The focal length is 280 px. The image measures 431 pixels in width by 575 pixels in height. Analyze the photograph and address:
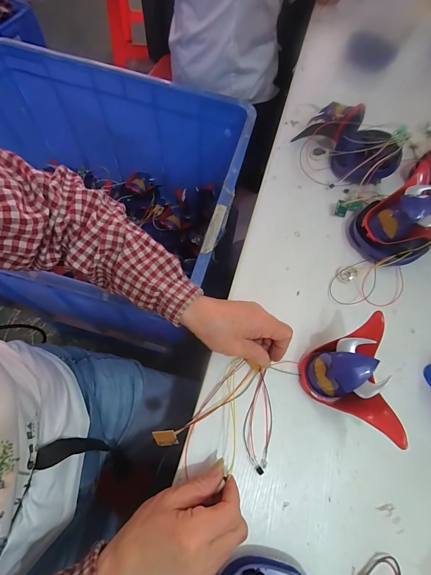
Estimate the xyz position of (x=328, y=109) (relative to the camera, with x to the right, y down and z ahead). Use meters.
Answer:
(0.191, -0.300, 0.480)

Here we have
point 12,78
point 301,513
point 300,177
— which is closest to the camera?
point 301,513

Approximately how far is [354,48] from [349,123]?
43.0 cm

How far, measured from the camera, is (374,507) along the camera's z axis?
0.992 ft

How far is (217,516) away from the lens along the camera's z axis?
24.4cm

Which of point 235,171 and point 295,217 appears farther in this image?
point 235,171

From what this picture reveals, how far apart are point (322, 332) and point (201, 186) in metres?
0.564

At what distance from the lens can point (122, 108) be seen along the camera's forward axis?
65.3 cm

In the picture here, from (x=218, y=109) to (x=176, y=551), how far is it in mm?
691

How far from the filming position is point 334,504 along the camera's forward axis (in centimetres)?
30.0

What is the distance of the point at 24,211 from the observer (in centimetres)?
24.9

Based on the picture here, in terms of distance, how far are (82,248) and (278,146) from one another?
15.51 inches

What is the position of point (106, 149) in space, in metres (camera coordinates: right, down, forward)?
(-0.295, -0.376, 0.773)

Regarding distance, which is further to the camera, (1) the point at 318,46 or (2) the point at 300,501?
(1) the point at 318,46

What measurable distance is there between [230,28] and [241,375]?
0.777m

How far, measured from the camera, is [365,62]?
718mm

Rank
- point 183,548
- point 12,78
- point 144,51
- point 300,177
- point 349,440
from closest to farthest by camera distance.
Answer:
1. point 183,548
2. point 349,440
3. point 300,177
4. point 12,78
5. point 144,51

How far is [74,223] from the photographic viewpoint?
29.2cm

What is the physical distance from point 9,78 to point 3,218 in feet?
2.073

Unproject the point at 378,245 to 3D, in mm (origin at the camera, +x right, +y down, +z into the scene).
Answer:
(233, -61, 407)

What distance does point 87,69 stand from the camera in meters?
0.593

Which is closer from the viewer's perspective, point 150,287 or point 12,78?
point 150,287

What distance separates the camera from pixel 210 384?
34.3cm
